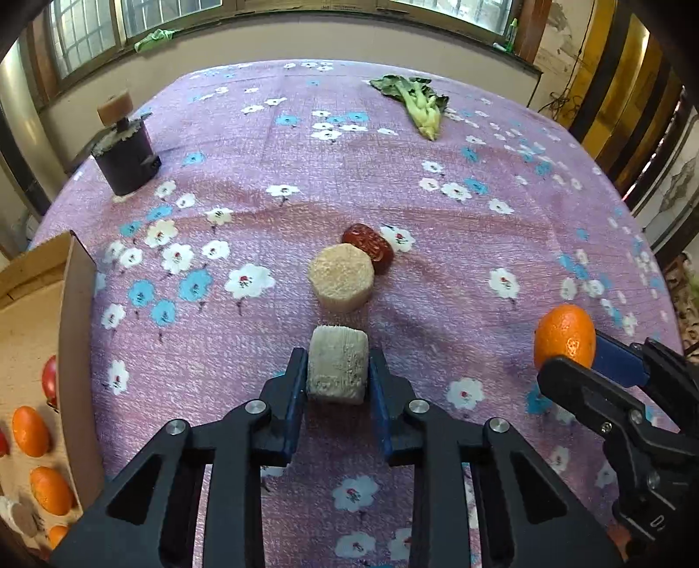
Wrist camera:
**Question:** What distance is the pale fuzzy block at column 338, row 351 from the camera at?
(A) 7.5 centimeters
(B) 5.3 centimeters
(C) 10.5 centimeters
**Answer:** C

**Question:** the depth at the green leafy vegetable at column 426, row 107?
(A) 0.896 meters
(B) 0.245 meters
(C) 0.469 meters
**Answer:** B

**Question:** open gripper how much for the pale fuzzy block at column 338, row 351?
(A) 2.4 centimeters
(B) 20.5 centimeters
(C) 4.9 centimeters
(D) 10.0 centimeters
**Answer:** A

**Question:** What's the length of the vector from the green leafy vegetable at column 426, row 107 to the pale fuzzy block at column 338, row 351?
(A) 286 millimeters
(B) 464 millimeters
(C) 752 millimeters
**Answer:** A

